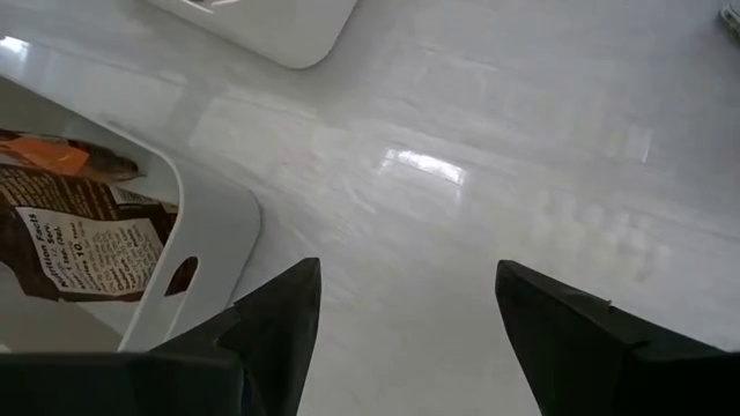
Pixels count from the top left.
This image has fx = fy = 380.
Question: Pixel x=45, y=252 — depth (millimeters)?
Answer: ~141 mm.

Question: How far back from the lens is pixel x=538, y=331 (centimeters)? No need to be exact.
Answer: ~8 cm.

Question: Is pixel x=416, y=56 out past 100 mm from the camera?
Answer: Yep.

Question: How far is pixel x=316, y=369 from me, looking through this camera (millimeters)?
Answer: ~222 mm.

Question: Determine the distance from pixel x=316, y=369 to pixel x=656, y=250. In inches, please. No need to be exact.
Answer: ~8 in.

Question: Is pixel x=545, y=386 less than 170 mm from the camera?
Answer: Yep.

